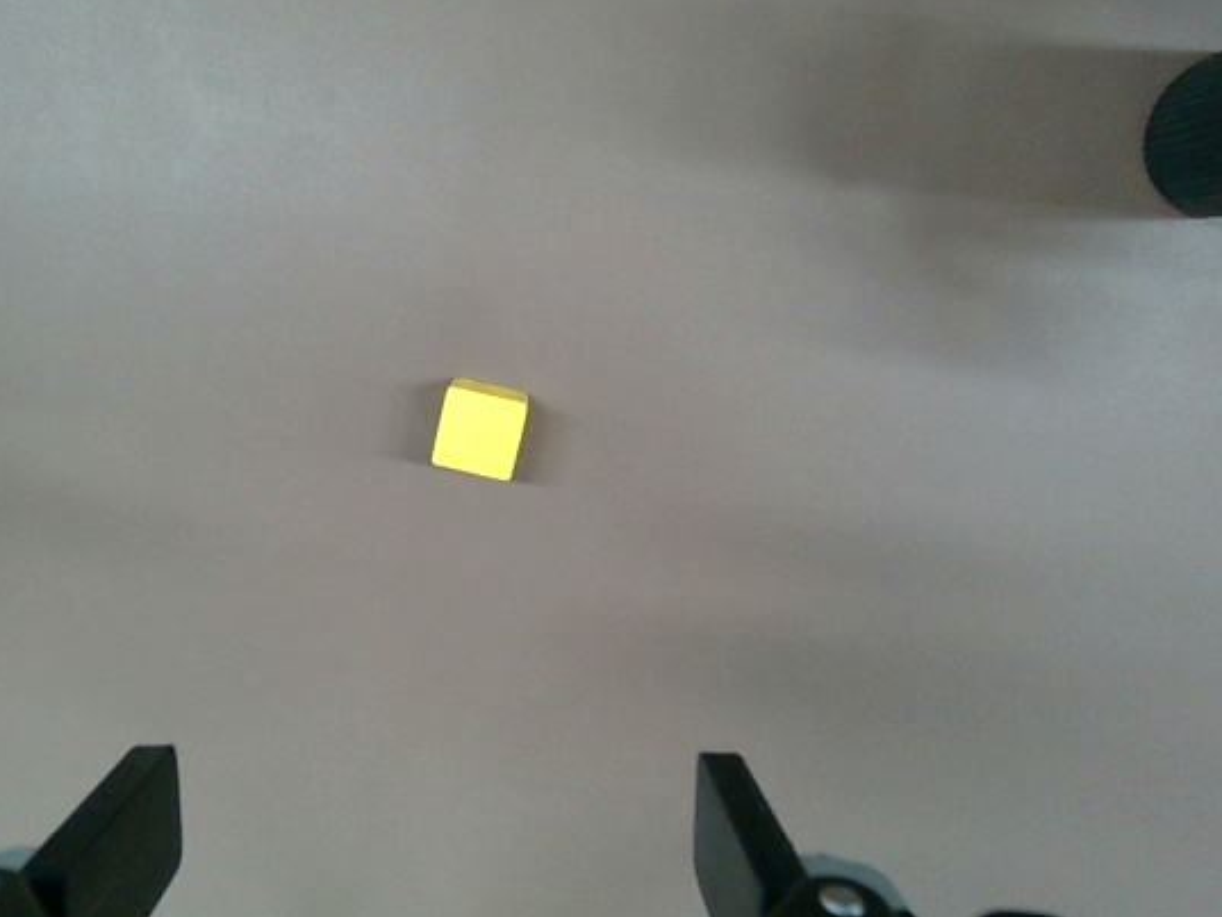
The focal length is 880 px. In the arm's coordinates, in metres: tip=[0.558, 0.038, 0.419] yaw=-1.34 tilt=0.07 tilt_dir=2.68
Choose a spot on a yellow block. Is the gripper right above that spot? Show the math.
Yellow block: pixel (481, 426)
Going straight down, the gripper lands at: (507, 449)
Offset right in the picture ≈ -0.015 m
Offset up in the picture ≈ 0.014 m
Picture right, in the arm's axes = (cos(yaw), sin(yaw)) = (cos(-1.34), sin(-1.34)) = (0.229, -0.973)
Picture up, in the arm's axes = (-sin(yaw), cos(yaw)) = (0.973, 0.229)
Move = offset right × picture right + offset up × picture up = -0.015 × (0.229, -0.973) + 0.014 × (0.973, 0.229) = (0.010, 0.018) m
Goal = tip + move = (0.558, 0.038) + (0.010, 0.018) = (0.568, 0.056) m
Distance to move = √(0.010² + 0.018²) = 0.021 m
Lined up (within 0.02 m)? 0.021 ≥ 0.02, so no
